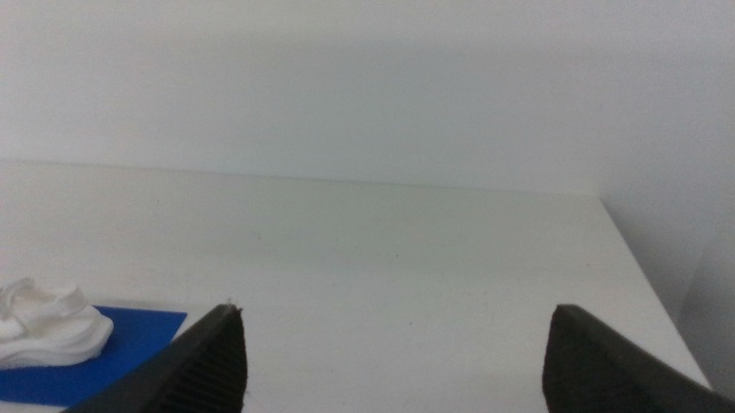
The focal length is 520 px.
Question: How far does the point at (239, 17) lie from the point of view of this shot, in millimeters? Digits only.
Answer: 581

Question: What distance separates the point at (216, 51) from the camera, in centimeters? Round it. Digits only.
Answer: 60

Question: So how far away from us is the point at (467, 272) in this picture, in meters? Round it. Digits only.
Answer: 0.48

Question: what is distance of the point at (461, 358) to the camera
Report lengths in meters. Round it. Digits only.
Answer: 0.39

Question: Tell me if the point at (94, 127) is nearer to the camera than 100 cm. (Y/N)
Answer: Y.

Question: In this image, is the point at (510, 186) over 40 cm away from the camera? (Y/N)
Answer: Y.

